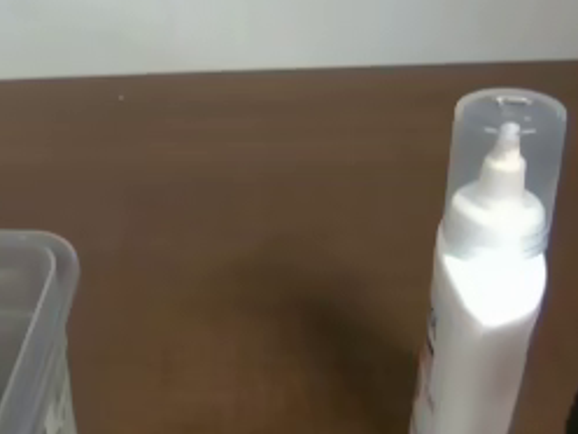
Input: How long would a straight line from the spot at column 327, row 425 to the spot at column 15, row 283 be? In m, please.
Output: 0.139m
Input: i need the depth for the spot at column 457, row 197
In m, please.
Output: 0.244m
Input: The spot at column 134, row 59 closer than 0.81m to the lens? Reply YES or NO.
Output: YES
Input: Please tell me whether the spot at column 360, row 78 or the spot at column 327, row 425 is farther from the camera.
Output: the spot at column 360, row 78
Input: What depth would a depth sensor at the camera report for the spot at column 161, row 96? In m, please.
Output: 0.585m
